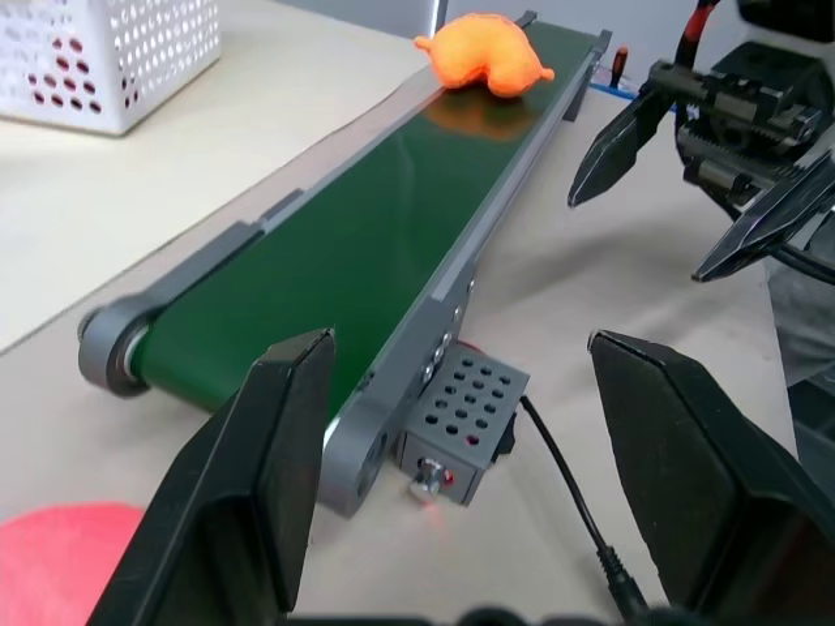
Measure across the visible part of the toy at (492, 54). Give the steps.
Actual size ≈ 7.9 cm
Edges: (439, 80), (527, 38)
Apparent size = √((527 - 439)² + (80 - 38)²) = 98 px
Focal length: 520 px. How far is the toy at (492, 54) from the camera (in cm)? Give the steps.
Depth = focal length × actual size / apparent size = 520 × 7.9 / 98 = 41.9 cm
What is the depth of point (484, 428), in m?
0.220
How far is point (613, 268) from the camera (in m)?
0.372
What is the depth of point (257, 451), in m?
0.063
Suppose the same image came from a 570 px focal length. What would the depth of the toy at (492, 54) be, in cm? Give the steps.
Depth = focal length × actual size / apparent size = 570 × 7.9 / 98 = 45.9 cm
